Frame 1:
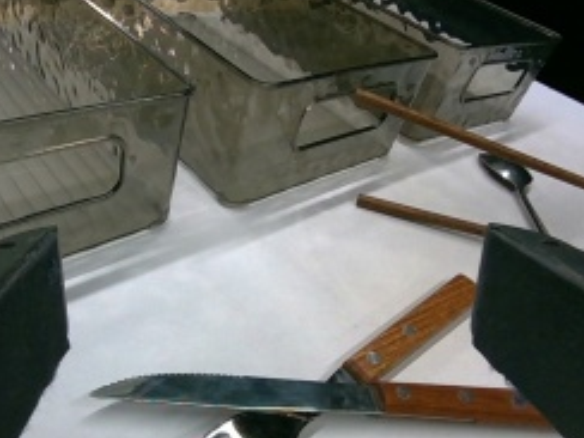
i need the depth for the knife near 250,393 7.5 inches
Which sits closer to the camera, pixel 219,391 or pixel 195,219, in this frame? pixel 219,391
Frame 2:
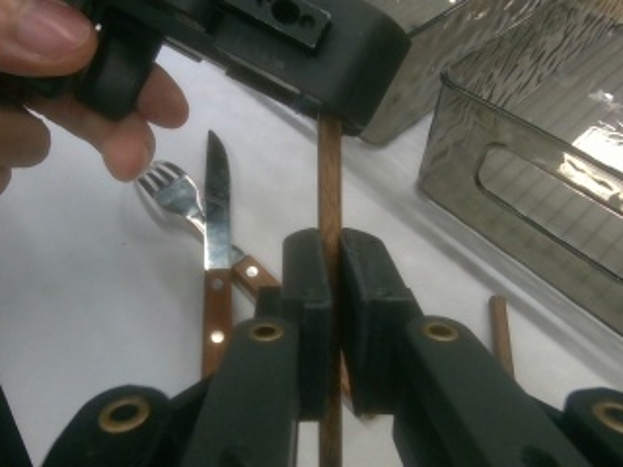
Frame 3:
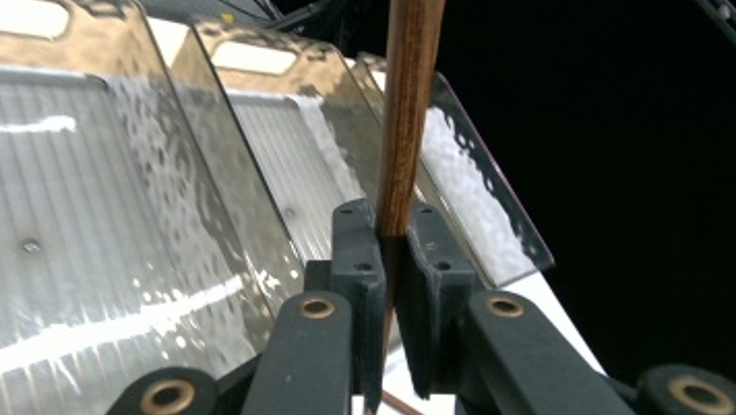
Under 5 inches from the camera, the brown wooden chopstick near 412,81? yes
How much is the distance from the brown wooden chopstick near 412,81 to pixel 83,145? 11.3 inches
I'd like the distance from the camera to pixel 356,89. 16.8 inches
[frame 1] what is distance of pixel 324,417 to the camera 8.0 inches
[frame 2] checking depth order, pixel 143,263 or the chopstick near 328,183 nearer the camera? the chopstick near 328,183
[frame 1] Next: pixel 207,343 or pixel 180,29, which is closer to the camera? pixel 207,343
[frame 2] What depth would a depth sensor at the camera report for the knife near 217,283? 8.1 inches
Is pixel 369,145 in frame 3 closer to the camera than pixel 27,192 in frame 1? no
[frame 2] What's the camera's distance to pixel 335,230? 3.5 inches
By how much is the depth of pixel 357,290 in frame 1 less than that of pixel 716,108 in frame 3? 28.9 inches
